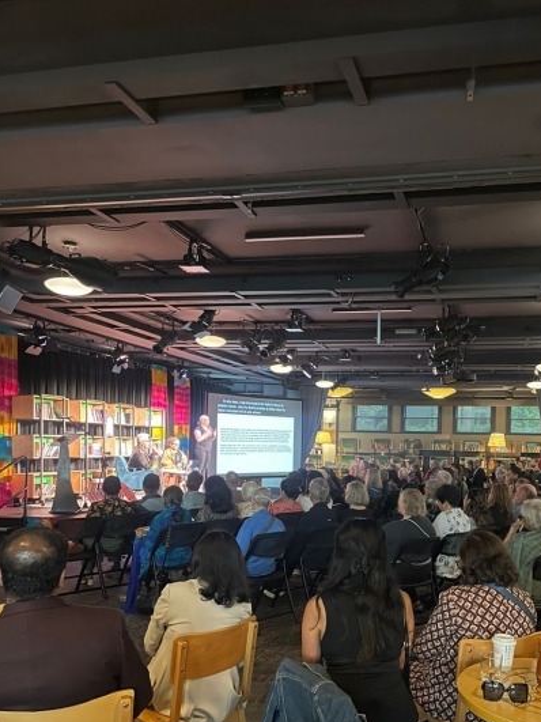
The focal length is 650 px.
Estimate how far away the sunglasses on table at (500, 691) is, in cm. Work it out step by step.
Edges: (481, 690), (529, 693)
Real span: about 16.8 cm
Span in pixels = sqrt((529 - 481)^2 + (693 - 690)^2) = 48 px
Depth = focal length * real span / span in pixels = 650 * 16.8 / 48 = 227.5 cm
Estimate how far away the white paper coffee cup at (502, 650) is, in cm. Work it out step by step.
Edges: (505, 634), (499, 670)
Real span: about 14.3 cm
Span in pixels = sqrt((505 - 499)^2 + (670 - 634)^2) = 36 px
Depth = focal length * real span / span in pixels = 650 * 14.3 / 36 = 258.2 cm
